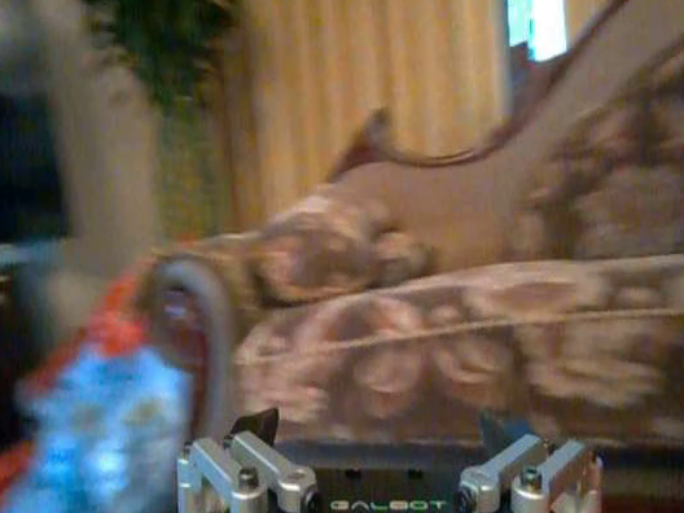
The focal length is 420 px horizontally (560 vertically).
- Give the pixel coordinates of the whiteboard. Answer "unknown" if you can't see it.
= unknown
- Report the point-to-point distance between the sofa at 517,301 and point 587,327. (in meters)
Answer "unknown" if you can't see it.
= 0.12
